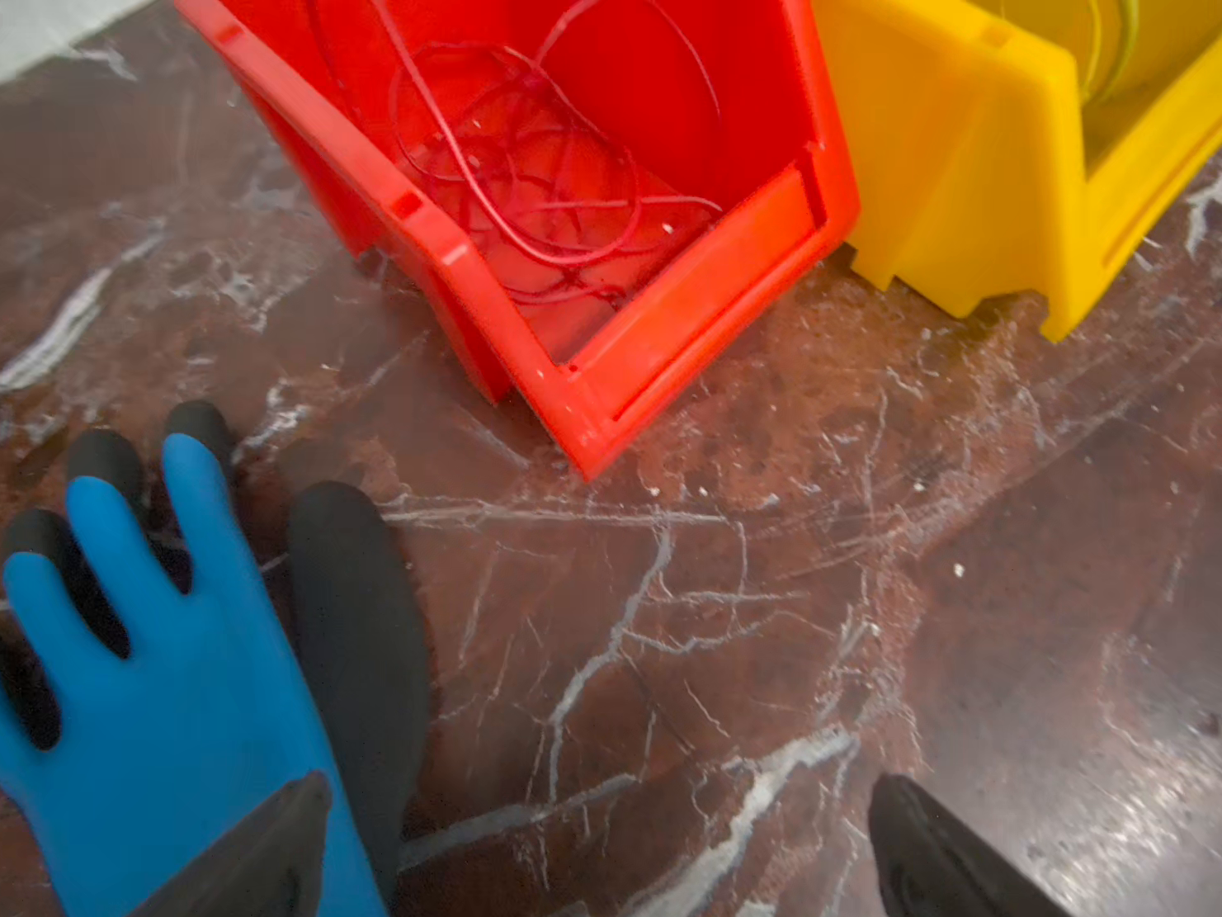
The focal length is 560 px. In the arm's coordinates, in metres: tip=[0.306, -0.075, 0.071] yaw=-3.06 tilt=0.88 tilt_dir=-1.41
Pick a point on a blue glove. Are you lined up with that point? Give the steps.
Blue glove: at (165, 685)
Spot straight below the gripper: (617, 783)
Gap right in the picture ~ -0.119 m
Gap up in the picture ~ 0.024 m
Picture right, in the arm's axes = (cos(yaw), sin(yaw)) = (cos(-3.06), sin(-3.06)) = (-0.997, -0.082)
Picture up, in the arm's axes = (-sin(yaw), cos(yaw)) = (0.082, -0.997)
Move = gap right * picture right + gap up * picture up = -0.119 * (-0.997, -0.082) + 0.024 * (0.082, -0.997) = (0.121, -0.014) m
Target = tip + move = (0.306, -0.075) + (0.121, -0.014) = (0.427, -0.089) m
Length of the move = sqrt(0.121**2 + (-0.014)**2) = 0.122 m
Lined up (within 0.02 m)? 0.122 >= 0.02, so no
